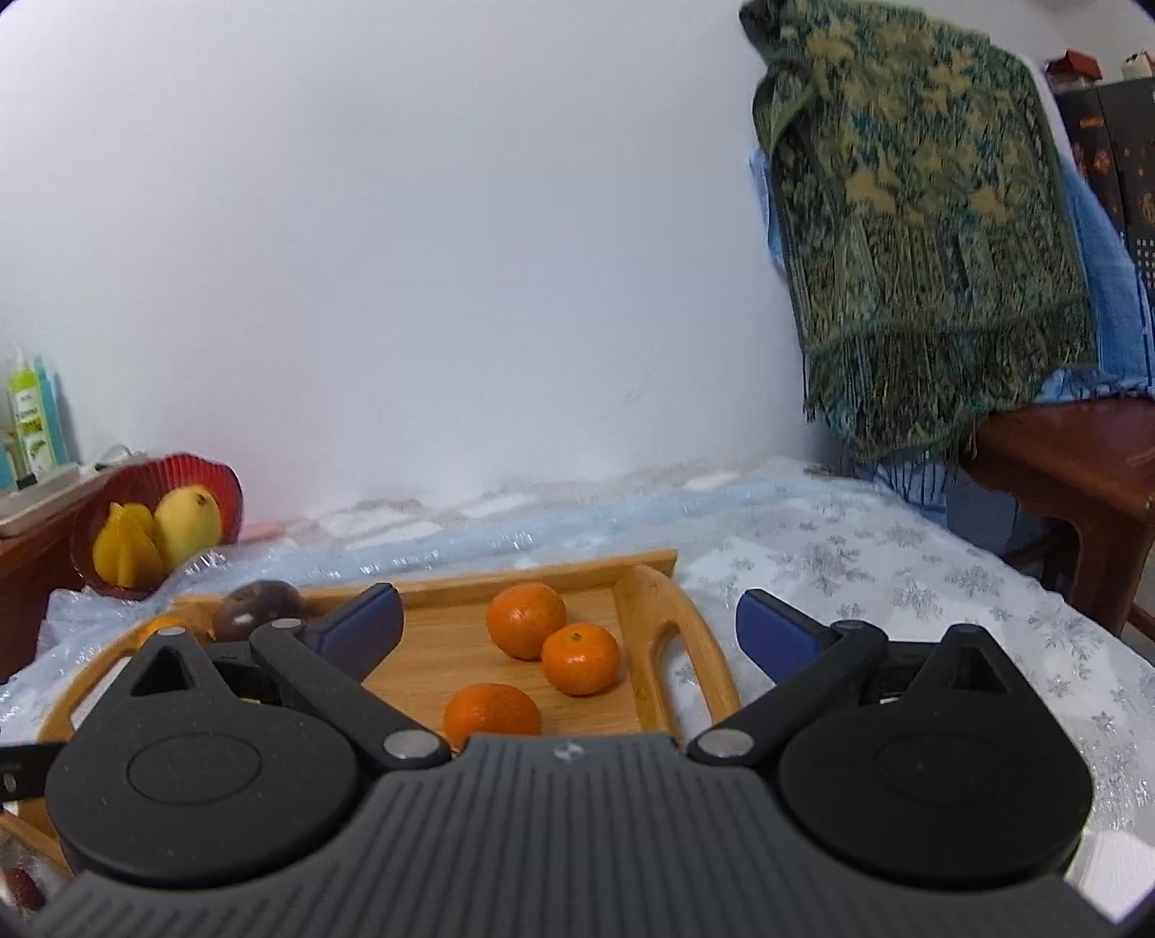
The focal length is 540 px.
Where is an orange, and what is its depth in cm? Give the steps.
Location: (579, 656)
Edge pixels: (541, 659), (620, 659)
Size in the image = 620 - 541 = 79 px
True size ≈ 3.7 cm
Distance = focal length * true size / size in the image = 540 * 3.7 / 79 = 25.3 cm
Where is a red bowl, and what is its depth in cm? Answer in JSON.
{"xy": [146, 483], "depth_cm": 50.2}
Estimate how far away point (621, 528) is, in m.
0.452
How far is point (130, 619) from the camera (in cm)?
35.0
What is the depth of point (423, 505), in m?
0.636
